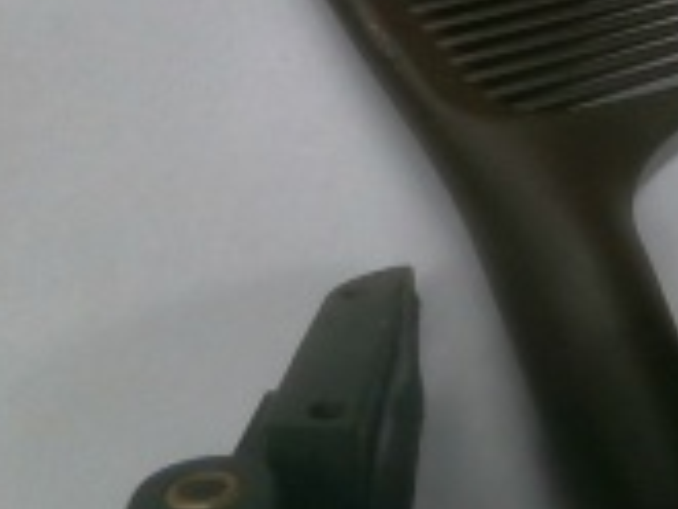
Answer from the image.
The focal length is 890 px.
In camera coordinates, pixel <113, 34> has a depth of 0.12 m.
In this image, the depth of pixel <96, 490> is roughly 0.11 m.
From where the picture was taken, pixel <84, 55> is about 0.12 m away.
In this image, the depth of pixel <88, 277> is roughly 0.11 m.
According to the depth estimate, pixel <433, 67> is 0.10 m from the camera.
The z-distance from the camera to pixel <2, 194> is 0.12 m.
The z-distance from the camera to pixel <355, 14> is 0.12 m.
